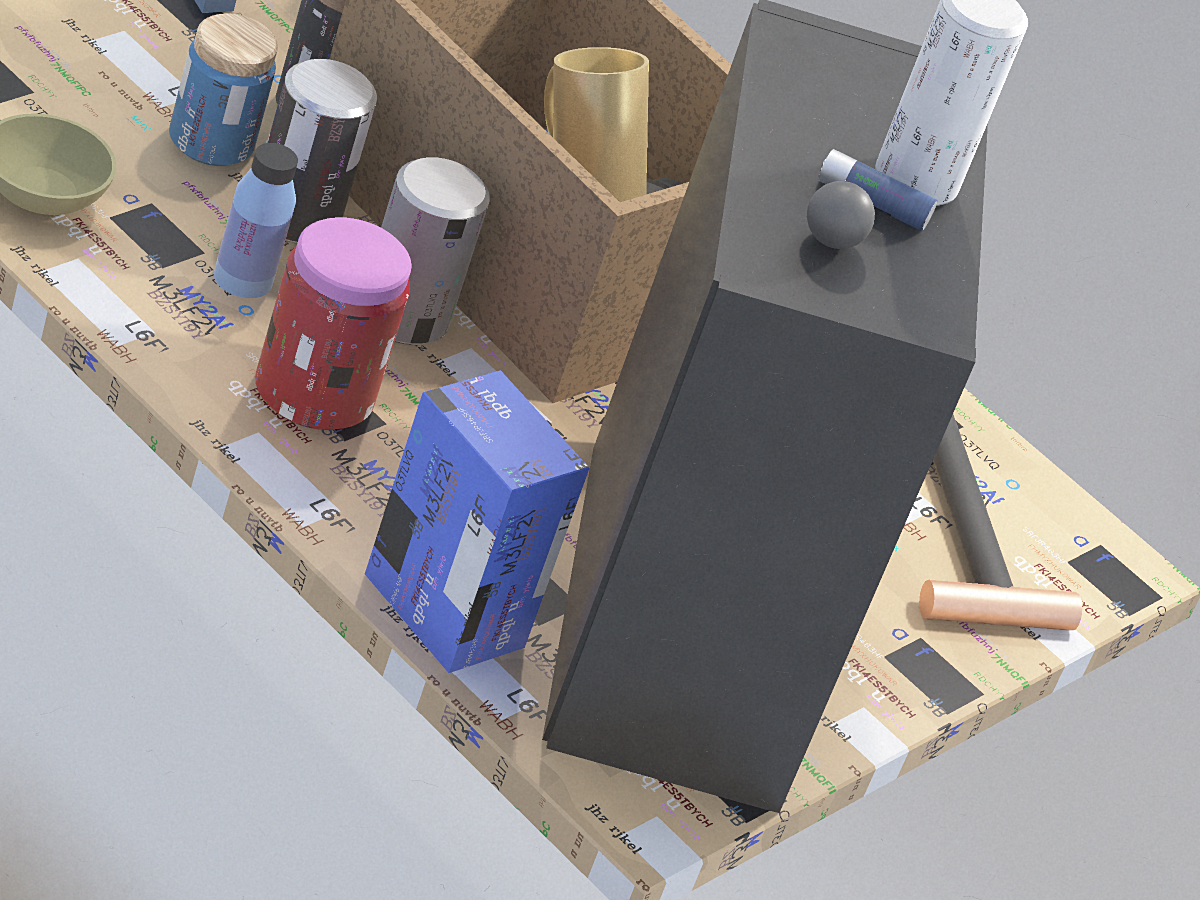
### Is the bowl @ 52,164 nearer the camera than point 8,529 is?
Yes.

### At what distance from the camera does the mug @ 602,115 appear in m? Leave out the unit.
2.7

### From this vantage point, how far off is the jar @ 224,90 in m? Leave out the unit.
2.8

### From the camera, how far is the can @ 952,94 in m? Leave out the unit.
2.3

